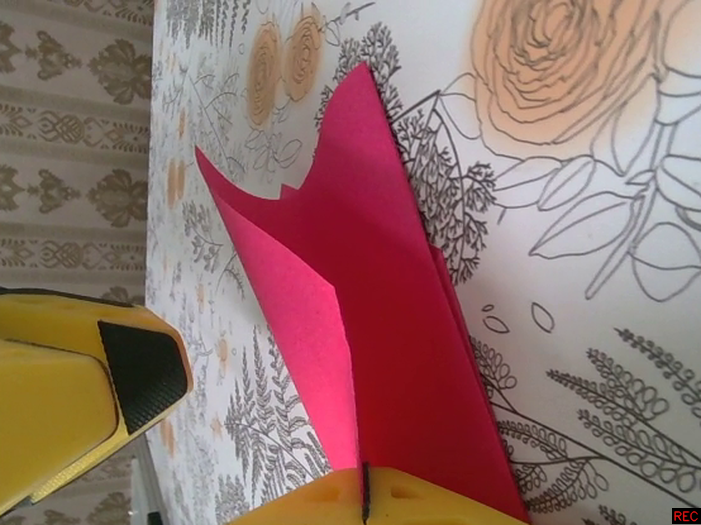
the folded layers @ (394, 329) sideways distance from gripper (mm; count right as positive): +6
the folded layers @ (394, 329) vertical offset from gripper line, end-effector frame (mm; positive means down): -21
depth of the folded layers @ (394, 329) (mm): 107
